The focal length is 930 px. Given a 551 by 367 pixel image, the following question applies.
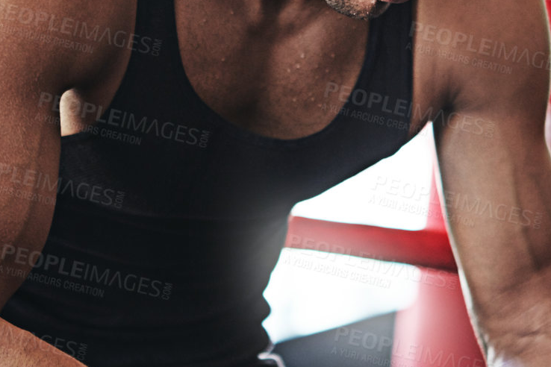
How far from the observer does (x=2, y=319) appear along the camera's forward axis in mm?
915

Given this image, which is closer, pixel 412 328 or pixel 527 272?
pixel 527 272

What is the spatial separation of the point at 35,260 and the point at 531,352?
590 millimetres

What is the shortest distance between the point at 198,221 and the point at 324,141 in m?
0.18

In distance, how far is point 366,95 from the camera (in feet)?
3.79

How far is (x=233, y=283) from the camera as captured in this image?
1.23m

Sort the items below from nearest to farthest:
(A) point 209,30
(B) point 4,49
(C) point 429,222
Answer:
(B) point 4,49
(A) point 209,30
(C) point 429,222

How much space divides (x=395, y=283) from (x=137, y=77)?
3160 mm

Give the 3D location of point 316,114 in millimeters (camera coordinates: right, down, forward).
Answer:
(51, -86, 1154)

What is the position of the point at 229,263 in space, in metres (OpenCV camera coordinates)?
(-0.06, 0.10, 1.21)

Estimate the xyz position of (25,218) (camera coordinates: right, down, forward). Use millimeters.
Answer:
(-231, 32, 922)

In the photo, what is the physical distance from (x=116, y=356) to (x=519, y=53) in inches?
25.2

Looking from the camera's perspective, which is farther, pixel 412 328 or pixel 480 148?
pixel 412 328

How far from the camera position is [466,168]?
123 cm

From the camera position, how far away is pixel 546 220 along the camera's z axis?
1.20 meters

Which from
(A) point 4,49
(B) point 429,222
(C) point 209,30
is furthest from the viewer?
(B) point 429,222

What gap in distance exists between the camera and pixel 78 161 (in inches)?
43.1

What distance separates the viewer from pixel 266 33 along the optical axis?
1148mm

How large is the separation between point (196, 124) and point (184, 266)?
196 mm

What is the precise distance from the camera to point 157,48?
1.05 metres

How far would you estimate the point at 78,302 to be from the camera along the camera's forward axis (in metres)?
1.16

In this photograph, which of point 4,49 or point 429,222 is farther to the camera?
point 429,222

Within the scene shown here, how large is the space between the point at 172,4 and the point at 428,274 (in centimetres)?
113
